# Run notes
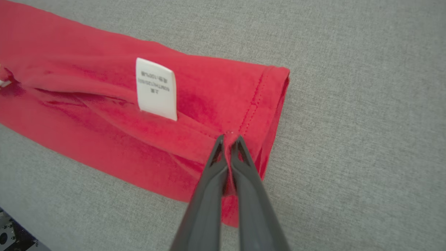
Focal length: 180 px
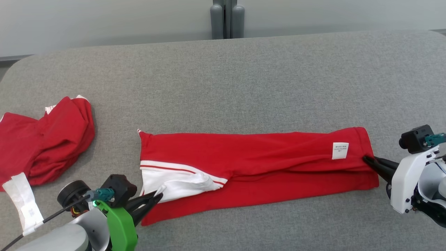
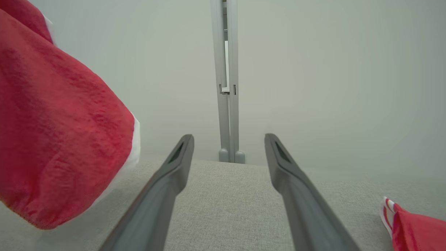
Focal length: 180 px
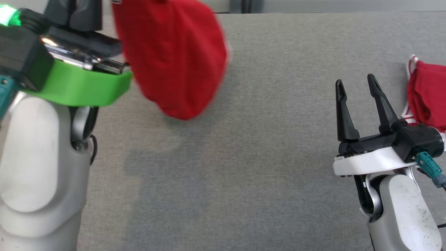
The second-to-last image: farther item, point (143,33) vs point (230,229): point (143,33)
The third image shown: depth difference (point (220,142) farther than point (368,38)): 24.8 centimetres
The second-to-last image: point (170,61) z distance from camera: 66.7 centimetres
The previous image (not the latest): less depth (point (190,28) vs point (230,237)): point (230,237)
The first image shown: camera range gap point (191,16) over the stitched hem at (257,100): 6.8 centimetres
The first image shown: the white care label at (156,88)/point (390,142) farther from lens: point (390,142)
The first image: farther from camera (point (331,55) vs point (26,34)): point (26,34)
